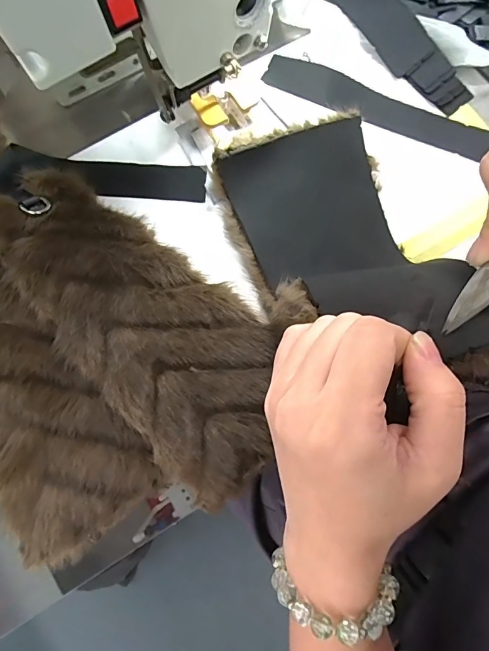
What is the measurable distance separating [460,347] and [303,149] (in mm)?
204

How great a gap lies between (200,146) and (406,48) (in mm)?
191

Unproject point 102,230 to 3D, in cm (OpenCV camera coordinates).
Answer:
(-10.1, -6.7, 28.3)

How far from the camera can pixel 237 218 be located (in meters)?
0.296

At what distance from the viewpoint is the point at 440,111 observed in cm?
32.6

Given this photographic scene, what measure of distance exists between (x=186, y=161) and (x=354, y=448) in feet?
0.887

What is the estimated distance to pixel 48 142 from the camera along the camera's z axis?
330 millimetres

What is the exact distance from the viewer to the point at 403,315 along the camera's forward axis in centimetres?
16.8

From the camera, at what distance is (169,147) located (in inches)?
12.69

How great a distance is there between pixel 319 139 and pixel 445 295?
187 millimetres

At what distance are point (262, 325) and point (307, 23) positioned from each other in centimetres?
26.6

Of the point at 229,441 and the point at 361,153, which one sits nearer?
the point at 229,441

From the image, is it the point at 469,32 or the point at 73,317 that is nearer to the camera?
the point at 73,317

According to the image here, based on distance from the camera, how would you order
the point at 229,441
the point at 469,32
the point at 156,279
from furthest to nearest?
the point at 469,32 → the point at 156,279 → the point at 229,441

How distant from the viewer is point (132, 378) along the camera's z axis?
0.259m

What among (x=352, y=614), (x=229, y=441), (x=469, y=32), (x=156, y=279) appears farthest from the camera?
(x=469, y=32)

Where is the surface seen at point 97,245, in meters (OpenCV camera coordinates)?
(-0.102, -0.055, 0.277)

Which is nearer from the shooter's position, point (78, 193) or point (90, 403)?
point (90, 403)

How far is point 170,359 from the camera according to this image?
268 mm

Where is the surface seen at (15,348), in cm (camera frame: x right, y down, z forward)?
(-15.2, 1.6, 26.5)

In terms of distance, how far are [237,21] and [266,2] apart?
18 millimetres

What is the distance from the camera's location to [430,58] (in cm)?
32.7

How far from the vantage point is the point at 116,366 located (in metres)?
0.260
